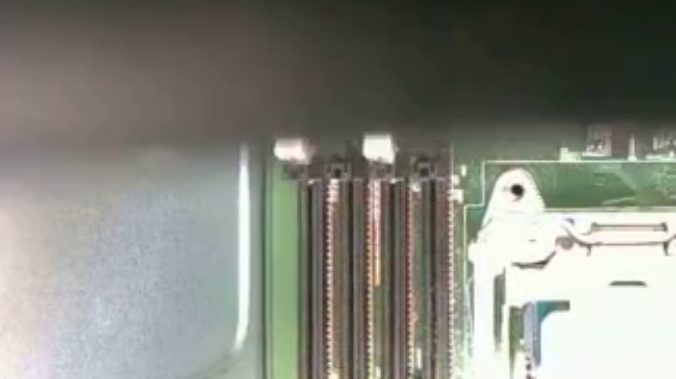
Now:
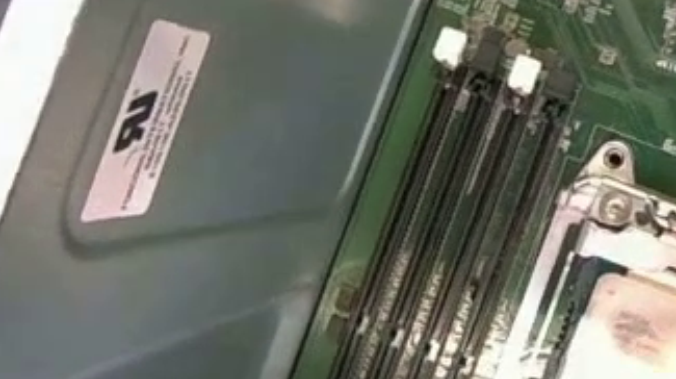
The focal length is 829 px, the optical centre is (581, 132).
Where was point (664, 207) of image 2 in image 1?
[583, 222]
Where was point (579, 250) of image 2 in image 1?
[512, 301]
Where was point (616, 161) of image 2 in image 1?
[518, 191]
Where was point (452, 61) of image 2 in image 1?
[300, 156]
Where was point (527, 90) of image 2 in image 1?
[389, 157]
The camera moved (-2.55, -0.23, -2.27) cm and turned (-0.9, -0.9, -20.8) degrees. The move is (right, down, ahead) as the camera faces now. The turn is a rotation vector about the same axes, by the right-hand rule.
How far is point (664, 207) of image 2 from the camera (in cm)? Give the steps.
Match in image 1: (583, 222)
Lens distortion: small
Corrected for the turn = (583, 222) rotated by (0.9, 0.9, 20.8) degrees = (566, 206)
Parallax in x = 566 - 664 = -98 px
Pixels from centre = 566 - 581 = -15 px
Depth = (focal length * move right - pixels from centre * move ahead) / parallax = (829 * (-2.55) - (-15) * (-2.27)) / (-98) = (-2113.95 - 34.05) / (-98) = -2148 / (-98) = 21.9 cm
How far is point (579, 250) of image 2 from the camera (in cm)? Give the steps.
Match in image 1: (512, 301)
Lens distortion: small
Corrected for the turn = (512, 301) rotated by (0.9, 0.9, 20.8) degrees = (472, 255)
Parallax in x = 472 - 579 = -107 px
Pixels from centre = 472 - 581 = -109 px
Depth = (focal length * move right - pixels from centre * move ahead) / parallax = (829 * (-2.55) - (-109) * (-2.27)) / (-107) = (-2113.95 - 247.43) / (-107) = -2361.38 / (-107) = 22.1 cm
